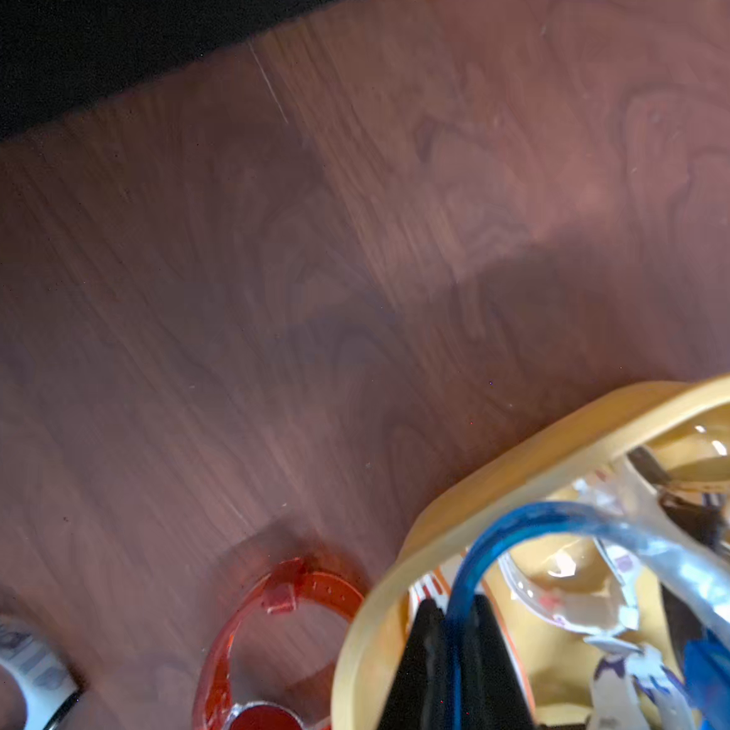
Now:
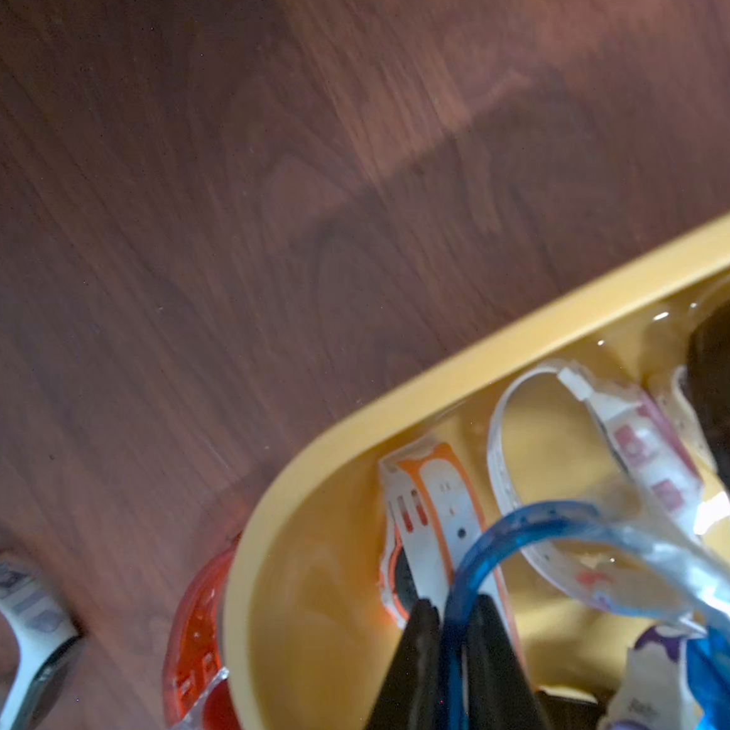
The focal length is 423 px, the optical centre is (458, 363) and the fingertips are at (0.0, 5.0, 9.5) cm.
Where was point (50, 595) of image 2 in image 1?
[52, 652]
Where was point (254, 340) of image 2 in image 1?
[279, 414]
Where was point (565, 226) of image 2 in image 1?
[532, 335]
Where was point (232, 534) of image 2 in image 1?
[246, 584]
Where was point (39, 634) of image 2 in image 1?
[46, 692]
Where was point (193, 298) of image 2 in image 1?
[225, 379]
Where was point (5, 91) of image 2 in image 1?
[55, 197]
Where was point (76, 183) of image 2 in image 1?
[119, 279]
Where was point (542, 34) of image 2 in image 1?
[518, 203]
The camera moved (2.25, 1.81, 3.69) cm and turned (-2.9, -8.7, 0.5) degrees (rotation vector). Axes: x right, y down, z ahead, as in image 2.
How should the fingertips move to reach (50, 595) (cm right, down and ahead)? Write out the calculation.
Match in image 1: (52, 652)
Lens distortion: small
With the camera's turn undone = (52, 652) rotated by (2.9, 8.7, -0.5) degrees = (172, 594)
Shift in x = 172 - 50 = 122 px
Pixels from centre = 172 - 458 = -286 px
Depth = (focal length * move right - pixels from centre * move ahead) / shift = (423 * 2.25 - (-286) * 3.69) / 122 = (951.75 - (-1055.34)) / 122 = 2007.09 / 122 = 16.5 cm
Right of the camera: about -16.0 cm
Down from the camera: about 8.5 cm
From the fingertips = (right, down, depth) - fingertips = (-16.0, 8.5, 16.5) - (0.0, 5.0, 9.5) = (-16.0, 3.5, 7.0) cm
Between the fingers? no
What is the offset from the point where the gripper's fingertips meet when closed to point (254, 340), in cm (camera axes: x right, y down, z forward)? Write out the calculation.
Match in image 1: (279, 414)
Lens distortion: small
With the camera's turn undone = (279, 414) rotated by (2.9, 8.7, -0.5) degrees = (352, 392)
Shift in x = 352 - 254 = 98 px
Pixels from centre = 352 - 458 = -106 px
Depth = (focal length * move right - pixels from centre * move ahead) / shift = (423 * 2.25 - (-106) * 3.69) / 98 = (951.75 - (-391.14)) / 98 = 1342.89 / 98 = 13.7 cm
Right of the camera = (x - centre x) * depth / focal length = (254 - 458) * 13.7 / 423 = -6.6 cm
Down from the camera = (y - centre y) * depth / focal length = (340 - 363) * 13.7 / 423 = -0.7 cm
From the fingertips = (right, down, depth) - fingertips = (-6.6, -0.7, 13.7) - (0.0, 5.0, 9.5) = (-6.6, -5.7, 4.2) cm
Between the fingers? no
